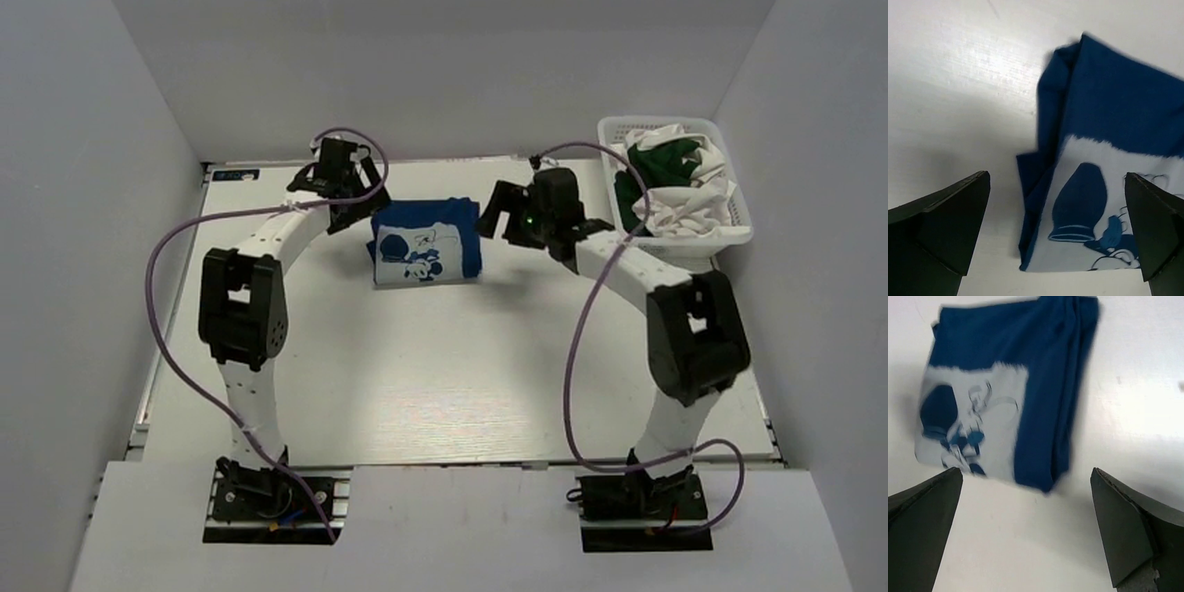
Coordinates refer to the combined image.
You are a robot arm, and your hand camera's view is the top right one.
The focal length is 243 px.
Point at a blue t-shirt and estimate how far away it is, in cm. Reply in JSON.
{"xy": [1131, 123], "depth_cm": 23.2}
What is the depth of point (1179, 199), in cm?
9.8
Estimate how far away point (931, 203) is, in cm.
9.3
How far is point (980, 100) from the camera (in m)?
0.210
